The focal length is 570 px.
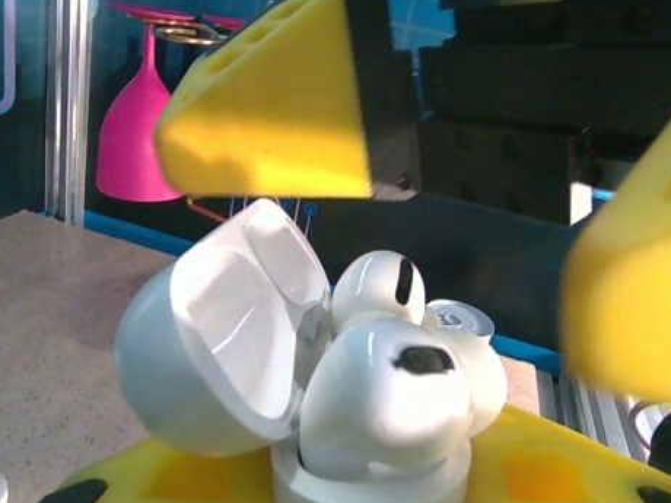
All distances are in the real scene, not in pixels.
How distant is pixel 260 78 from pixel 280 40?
0.034 feet

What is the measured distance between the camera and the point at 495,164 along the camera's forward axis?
0.482 ft

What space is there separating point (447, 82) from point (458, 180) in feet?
0.090

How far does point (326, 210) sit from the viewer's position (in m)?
0.742

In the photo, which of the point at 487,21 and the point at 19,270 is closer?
the point at 487,21

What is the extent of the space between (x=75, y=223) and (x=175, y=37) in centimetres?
51.9

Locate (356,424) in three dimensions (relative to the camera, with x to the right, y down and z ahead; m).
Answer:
(0.002, 0.015, 0.052)

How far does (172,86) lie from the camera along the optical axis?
0.744 meters

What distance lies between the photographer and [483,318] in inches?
24.25

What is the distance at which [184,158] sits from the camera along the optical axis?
12.1cm

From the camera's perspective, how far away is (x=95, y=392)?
19.64 inches

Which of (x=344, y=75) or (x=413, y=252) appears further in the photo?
(x=413, y=252)

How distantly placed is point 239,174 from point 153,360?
3.28 inches

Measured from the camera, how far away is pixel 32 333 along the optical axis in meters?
0.557

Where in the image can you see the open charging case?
(222,338)

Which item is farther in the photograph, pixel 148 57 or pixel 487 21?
pixel 148 57

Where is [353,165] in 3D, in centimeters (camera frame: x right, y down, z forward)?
(0.5, -2.3, 15.3)

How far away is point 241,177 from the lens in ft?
0.431
